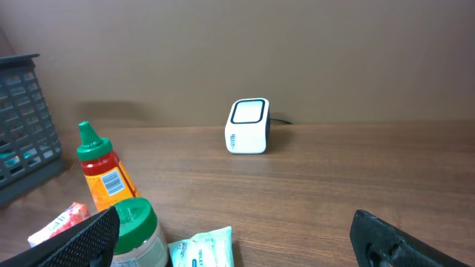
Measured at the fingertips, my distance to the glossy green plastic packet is 20.3 centimeters.
